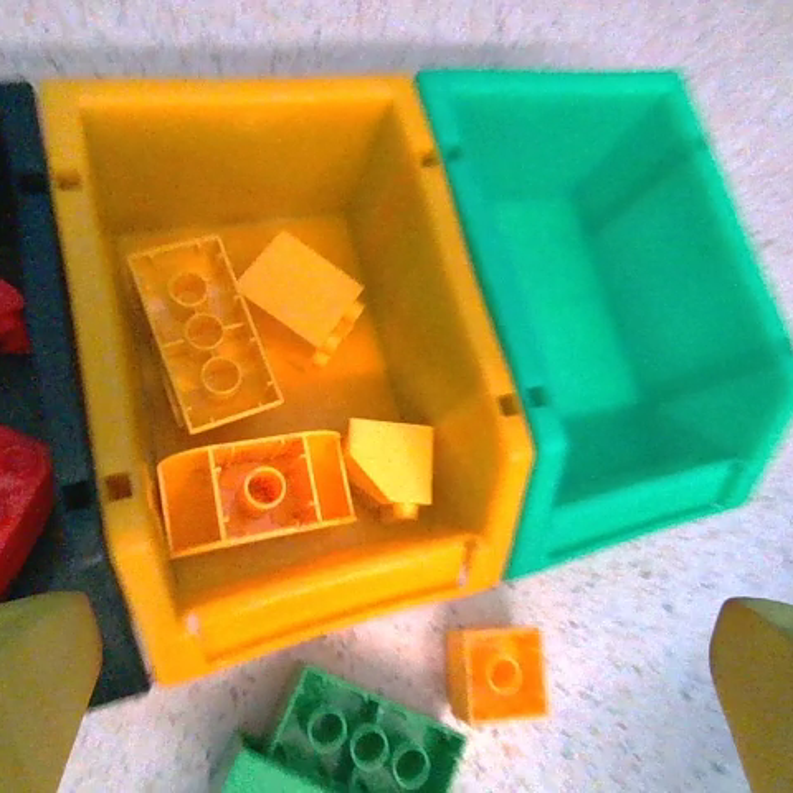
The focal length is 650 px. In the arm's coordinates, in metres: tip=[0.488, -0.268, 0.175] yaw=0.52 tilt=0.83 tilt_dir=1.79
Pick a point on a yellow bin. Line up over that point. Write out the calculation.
Yellow bin: pixel (167, 161)
Spot straight below the gripper: (288, 614)
Offset right in the picture ≈ -0.052 m
Offset up in the picture ≈ 0.147 m
Picture right, in the arm's axes = (cos(yaw), sin(yaw)) = (cos(0.52), sin(0.52)) = (0.868, 0.497)
Picture up, in the arm's axes = (-sin(yaw), cos(yaw)) = (-0.497, 0.868)
Move = offset right * picture right + offset up * picture up = -0.052 * (0.868, 0.497) + 0.147 * (-0.497, 0.868) = (-0.118, 0.102) m
Goal = tip + move = (0.488, -0.268) + (-0.118, 0.102) = (0.370, -0.166) m
Length of the move = sqrt((-0.118)^2 + 0.102^2) = 0.156 m
Lined up already (within 0.02 m)? 0.156 >= 0.02, so no
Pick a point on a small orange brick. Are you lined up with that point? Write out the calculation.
Small orange brick: pixel (494, 661)
Spot straight below the gripper: (288, 614)
Offset right in the picture ≈ 0.079 m
Offset up in the picture ≈ -0.017 m
Picture right, in the arm's axes = (cos(yaw), sin(yaw)) = (cos(0.52), sin(0.52)) = (0.868, 0.497)
Picture up, in the arm's axes = (-sin(yaw), cos(yaw)) = (-0.497, 0.868)
Move = offset right * picture right + offset up * picture up = 0.079 * (0.868, 0.497) + (-0.017) * (-0.497, 0.868) = (0.077, 0.025) m
Goal = tip + move = (0.488, -0.268) + (0.077, 0.025) = (0.565, -0.243) m
Length of the move = sqrt(0.077^2 + 0.025^2) = 0.081 m
Lined up (within 0.02 m)? 0.081 >= 0.02, so no
